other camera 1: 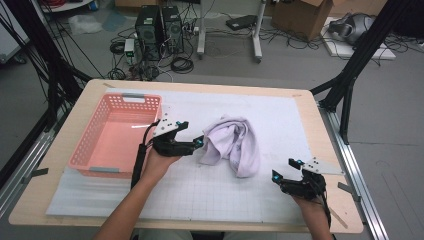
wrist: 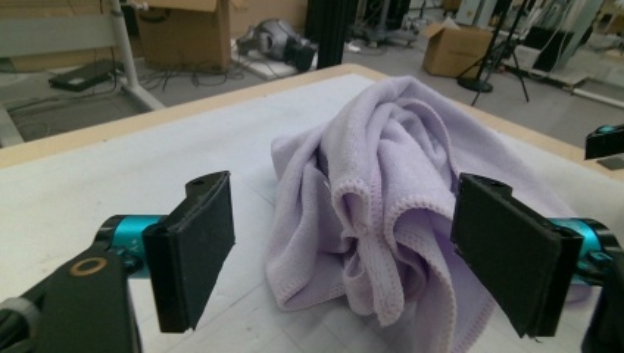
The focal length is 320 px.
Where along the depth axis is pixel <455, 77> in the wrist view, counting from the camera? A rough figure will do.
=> 8 feet
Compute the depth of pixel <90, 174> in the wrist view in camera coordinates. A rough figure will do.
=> 1 foot
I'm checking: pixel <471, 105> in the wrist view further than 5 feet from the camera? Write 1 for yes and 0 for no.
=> 1
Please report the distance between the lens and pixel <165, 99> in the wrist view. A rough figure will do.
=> 6 feet
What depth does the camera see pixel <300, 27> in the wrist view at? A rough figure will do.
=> 10 feet
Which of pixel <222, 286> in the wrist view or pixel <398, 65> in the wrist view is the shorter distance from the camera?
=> pixel <222, 286> in the wrist view
